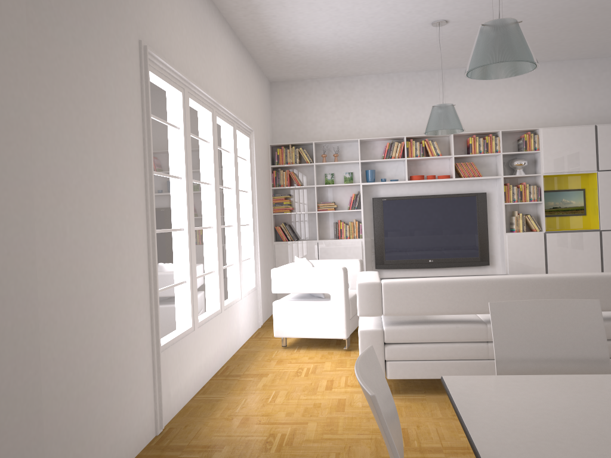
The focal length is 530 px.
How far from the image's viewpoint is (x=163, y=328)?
370 centimetres

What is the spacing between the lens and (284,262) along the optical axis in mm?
7861

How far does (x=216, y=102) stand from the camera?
5008 millimetres

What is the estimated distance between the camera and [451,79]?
26.1ft

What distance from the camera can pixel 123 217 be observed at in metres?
3.05

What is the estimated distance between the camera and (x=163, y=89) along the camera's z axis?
3.90 metres

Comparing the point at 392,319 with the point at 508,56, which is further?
the point at 392,319

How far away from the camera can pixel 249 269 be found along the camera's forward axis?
21.2 ft

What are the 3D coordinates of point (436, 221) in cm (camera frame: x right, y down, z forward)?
(194, 5, 782)

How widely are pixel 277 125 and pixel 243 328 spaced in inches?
142

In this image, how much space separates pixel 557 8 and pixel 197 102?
405cm

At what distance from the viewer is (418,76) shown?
8.01 meters

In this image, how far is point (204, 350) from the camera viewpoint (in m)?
4.44

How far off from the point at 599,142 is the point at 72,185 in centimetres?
714

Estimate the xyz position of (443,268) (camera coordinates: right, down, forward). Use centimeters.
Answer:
(205, 76, 789)

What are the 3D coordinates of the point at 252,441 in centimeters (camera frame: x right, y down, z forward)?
(-32, 136, 322)

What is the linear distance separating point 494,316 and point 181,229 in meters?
2.55

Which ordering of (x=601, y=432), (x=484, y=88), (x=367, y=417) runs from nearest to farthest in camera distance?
(x=601, y=432) < (x=367, y=417) < (x=484, y=88)

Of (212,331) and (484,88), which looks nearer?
(212,331)

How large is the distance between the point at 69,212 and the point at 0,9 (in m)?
0.98

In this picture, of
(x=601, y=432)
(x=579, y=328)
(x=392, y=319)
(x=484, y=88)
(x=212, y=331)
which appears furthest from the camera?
(x=484, y=88)

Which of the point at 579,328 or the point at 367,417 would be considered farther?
the point at 367,417

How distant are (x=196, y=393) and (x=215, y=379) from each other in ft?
1.21
